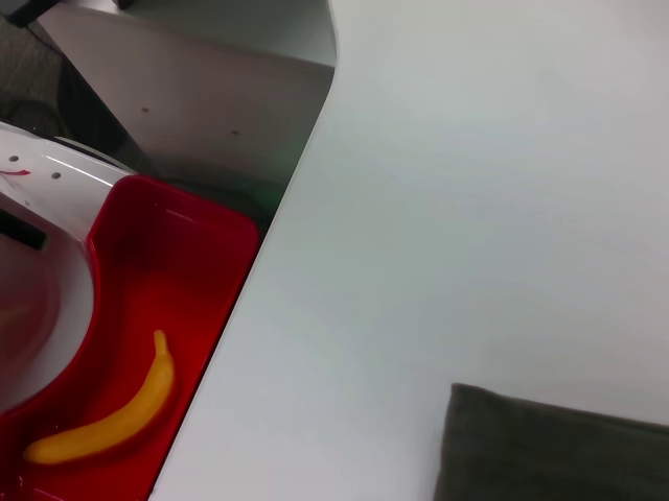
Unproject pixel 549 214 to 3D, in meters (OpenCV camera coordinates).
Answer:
(0.075, -0.014, 0.229)

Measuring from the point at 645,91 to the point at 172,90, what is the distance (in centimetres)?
46.1

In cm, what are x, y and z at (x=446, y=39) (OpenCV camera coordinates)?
(4.1, -8.2, 24.5)

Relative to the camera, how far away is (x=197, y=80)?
569 millimetres

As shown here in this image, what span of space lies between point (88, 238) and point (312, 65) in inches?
12.78

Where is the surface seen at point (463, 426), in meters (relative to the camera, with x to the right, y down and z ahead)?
(0.039, 0.055, 0.201)

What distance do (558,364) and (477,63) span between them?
116 mm

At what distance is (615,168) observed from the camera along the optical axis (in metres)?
0.233

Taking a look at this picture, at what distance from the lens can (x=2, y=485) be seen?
678mm

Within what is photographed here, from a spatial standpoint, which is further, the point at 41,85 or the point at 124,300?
the point at 41,85

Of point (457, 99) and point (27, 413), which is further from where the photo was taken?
point (27, 413)

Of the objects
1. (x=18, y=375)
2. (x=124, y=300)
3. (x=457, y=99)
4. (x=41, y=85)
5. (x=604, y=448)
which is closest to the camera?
(x=604, y=448)

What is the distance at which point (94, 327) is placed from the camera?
0.649m

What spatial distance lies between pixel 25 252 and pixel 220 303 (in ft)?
0.770

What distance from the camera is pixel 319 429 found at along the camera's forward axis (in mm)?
212

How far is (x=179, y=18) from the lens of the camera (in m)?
0.490

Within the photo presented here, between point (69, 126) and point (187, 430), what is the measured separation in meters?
0.960

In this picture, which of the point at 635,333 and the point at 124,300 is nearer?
the point at 635,333

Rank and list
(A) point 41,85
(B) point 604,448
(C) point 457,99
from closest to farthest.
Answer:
(B) point 604,448, (C) point 457,99, (A) point 41,85

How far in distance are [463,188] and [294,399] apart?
0.316 ft

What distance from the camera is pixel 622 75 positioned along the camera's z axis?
0.241m

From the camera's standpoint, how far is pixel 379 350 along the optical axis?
0.218m

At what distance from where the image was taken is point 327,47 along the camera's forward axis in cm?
48.7
